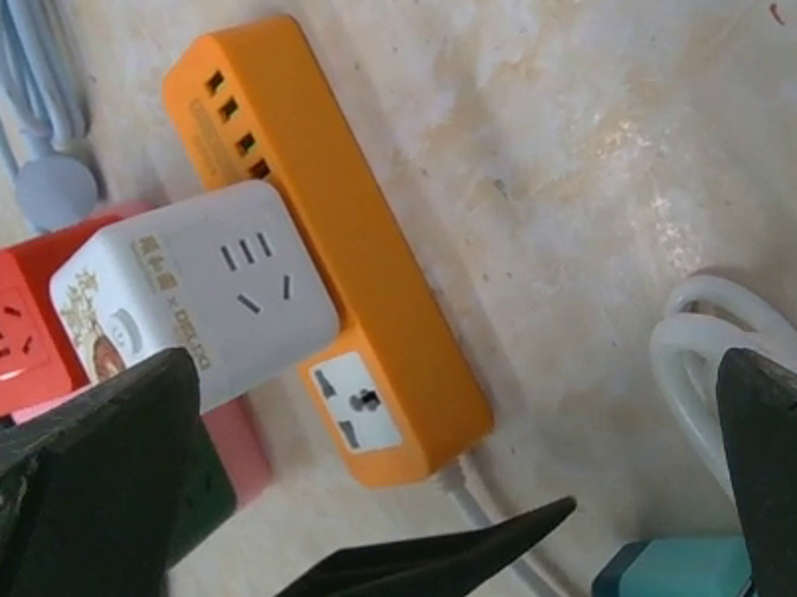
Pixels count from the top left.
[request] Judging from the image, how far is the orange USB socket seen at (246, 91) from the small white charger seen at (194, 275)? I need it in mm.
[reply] 63 millimetres.
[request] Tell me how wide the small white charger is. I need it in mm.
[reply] 74 millimetres.
